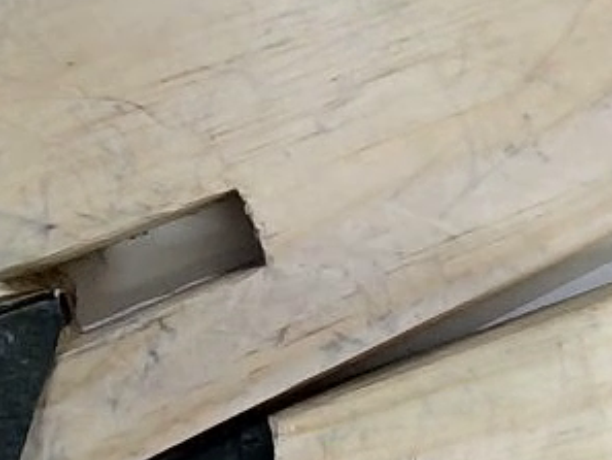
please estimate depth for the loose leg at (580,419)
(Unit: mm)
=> Roughly 106 mm from the viewpoint.
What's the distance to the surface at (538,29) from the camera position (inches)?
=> I'd say 4.6 in.
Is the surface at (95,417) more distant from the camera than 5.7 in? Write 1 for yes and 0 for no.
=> 0
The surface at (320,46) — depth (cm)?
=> I'd estimate 10.4 cm.
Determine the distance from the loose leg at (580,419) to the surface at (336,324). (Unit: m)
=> They're about 0.047 m apart.
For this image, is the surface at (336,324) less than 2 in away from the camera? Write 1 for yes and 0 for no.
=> 0
